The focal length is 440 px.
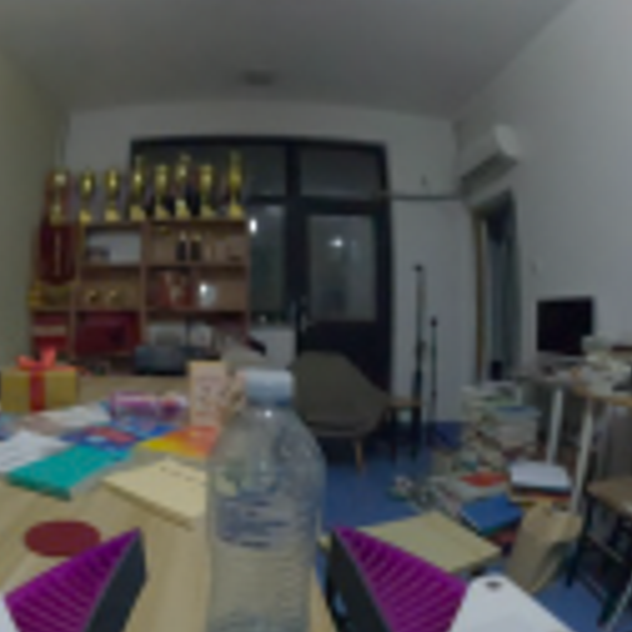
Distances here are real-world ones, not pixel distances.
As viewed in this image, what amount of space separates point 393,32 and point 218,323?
272.8 cm

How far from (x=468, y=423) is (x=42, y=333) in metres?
3.261

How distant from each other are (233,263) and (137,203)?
984mm

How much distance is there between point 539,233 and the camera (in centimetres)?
284.3

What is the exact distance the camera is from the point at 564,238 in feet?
8.270

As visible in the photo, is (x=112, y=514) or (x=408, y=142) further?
(x=408, y=142)

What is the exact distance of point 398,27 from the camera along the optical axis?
8.391 feet

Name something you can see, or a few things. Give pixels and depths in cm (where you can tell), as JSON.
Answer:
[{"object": "clear plastic water bottle", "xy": [268, 524]}, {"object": "monitor", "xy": [569, 328], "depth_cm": 239.4}]

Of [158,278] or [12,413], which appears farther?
[158,278]

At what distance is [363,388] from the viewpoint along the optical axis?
3088 millimetres

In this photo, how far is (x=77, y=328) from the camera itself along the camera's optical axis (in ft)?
10.439

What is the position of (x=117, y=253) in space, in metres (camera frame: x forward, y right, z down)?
(3.386, -1.630, -0.560)

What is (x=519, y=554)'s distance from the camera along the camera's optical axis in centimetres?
142.2

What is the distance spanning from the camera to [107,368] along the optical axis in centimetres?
323.3

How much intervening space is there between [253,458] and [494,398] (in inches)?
93.74

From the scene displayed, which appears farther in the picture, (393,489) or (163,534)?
(393,489)

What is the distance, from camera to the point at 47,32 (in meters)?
2.134

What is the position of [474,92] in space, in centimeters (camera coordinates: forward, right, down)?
(340.3, 151.1, -203.3)
